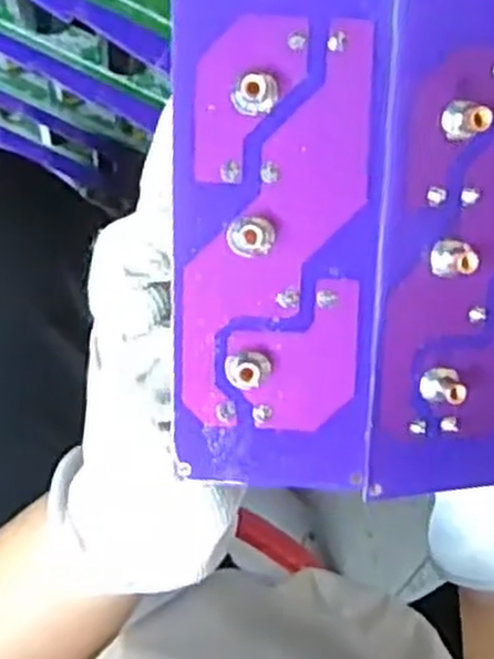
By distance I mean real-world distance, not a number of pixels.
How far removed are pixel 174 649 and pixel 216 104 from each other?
0.682ft

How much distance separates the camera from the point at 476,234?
0.776 ft

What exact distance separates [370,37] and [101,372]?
119 mm

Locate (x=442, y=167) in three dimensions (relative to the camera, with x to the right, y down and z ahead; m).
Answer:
(0.052, -0.042, 0.231)

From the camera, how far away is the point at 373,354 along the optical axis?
23.5 centimetres

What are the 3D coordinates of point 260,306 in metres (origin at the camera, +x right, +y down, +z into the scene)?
(0.004, -0.006, 0.235)

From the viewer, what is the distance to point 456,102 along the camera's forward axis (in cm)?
22.8

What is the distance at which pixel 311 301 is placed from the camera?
234 millimetres

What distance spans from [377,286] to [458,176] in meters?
0.04

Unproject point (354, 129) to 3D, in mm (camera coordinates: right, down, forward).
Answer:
(28, -50, 227)

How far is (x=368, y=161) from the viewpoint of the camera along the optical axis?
0.746 ft

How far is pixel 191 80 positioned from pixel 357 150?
0.04m

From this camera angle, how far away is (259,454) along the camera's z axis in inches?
9.53

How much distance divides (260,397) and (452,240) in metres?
0.07

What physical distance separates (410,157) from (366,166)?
11 millimetres

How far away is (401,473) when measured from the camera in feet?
0.80

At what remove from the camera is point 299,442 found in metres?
0.24

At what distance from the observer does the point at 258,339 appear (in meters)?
0.24
